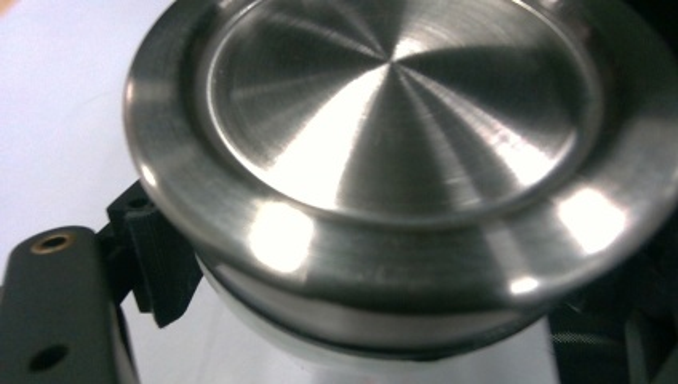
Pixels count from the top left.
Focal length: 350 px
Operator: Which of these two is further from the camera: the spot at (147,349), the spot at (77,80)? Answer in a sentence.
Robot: For the spot at (147,349) versus the spot at (77,80), the deeper object is the spot at (77,80).
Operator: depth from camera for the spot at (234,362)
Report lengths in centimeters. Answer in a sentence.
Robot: In this image, the depth of the spot at (234,362) is roughly 19.7 cm.
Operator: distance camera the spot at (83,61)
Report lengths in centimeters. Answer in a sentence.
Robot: The range from the camera to the spot at (83,61) is 32.7 cm.
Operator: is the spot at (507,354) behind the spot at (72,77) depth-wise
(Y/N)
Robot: N
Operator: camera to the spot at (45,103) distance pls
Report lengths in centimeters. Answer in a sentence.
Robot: The camera is separated from the spot at (45,103) by 29.6 cm.
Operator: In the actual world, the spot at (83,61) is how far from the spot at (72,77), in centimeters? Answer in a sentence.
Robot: Measured point to point, the spot at (83,61) and the spot at (72,77) are 2.2 cm apart.
